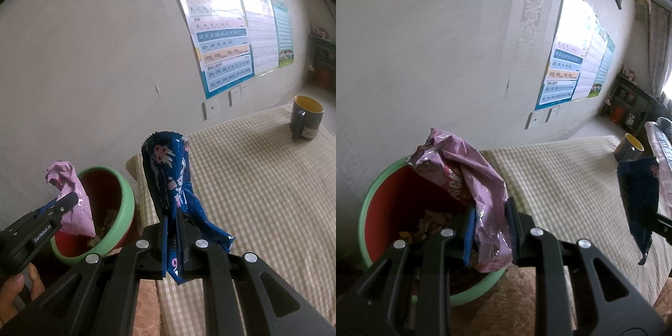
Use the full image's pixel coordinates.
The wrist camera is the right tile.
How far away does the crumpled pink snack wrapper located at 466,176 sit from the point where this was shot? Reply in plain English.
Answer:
Close to 12.6 centimetres.
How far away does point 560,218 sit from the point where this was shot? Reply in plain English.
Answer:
Close to 26.0 centimetres.
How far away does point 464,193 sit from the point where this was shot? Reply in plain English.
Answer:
Close to 12.7 centimetres.
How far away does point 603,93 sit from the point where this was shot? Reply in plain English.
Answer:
Close to 142.2 centimetres.
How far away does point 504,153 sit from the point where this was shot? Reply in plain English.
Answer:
Close to 34.1 centimetres.
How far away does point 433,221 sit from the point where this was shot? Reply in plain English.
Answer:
Close to 33.3 centimetres.
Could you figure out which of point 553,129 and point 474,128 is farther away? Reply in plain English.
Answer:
Point 553,129 sits farther back.
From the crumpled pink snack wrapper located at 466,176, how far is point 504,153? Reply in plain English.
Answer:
Close to 22.1 centimetres.
